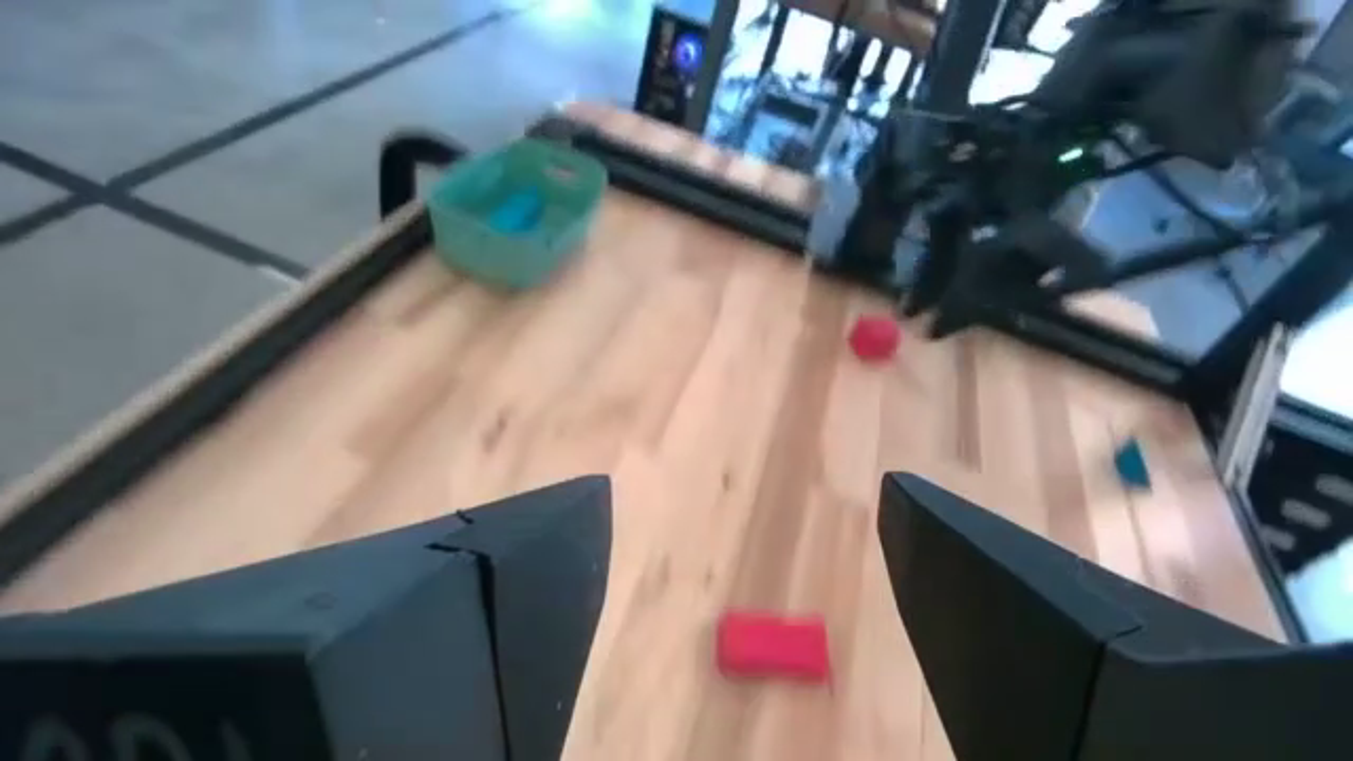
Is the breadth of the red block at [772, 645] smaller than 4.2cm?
Yes
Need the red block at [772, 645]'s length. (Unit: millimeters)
64mm
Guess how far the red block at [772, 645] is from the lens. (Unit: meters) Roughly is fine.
0.38m
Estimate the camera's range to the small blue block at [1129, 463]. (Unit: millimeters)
589mm
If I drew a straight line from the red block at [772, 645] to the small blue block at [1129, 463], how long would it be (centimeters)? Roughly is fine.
41cm
